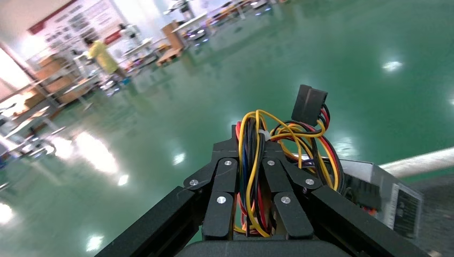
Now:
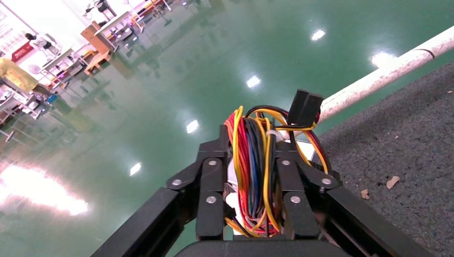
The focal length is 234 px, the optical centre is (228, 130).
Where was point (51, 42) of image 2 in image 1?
[136, 33]
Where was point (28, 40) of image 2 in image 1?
[119, 29]
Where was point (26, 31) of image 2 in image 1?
[120, 21]
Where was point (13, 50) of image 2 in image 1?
[106, 35]
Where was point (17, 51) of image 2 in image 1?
[109, 37]
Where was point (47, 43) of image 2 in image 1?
[133, 34]
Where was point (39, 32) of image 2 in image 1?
[129, 23]
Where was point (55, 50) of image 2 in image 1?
[137, 41]
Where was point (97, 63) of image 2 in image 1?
[169, 57]
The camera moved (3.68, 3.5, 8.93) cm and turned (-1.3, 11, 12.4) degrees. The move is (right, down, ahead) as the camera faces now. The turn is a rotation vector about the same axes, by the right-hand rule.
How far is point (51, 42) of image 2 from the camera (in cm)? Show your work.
In image 1: (136, 33)
Lens distortion: small
With the camera's turn undone = (136, 33) rotated by (1.3, -11, -12.4) degrees = (56, 45)
Parallax in x = 56 − 51 = 5 px, too small to triangulate
Estimated depth ≈ 537.4 cm
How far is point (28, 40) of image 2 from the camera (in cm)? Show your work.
In image 1: (119, 29)
Lens distortion: small
With the camera's turn undone = (119, 29) rotated by (1.3, -11, -12.4) degrees = (33, 44)
Parallax in x = 33 − 28 = 5 px, too small to triangulate
Estimated depth ≈ 523.2 cm
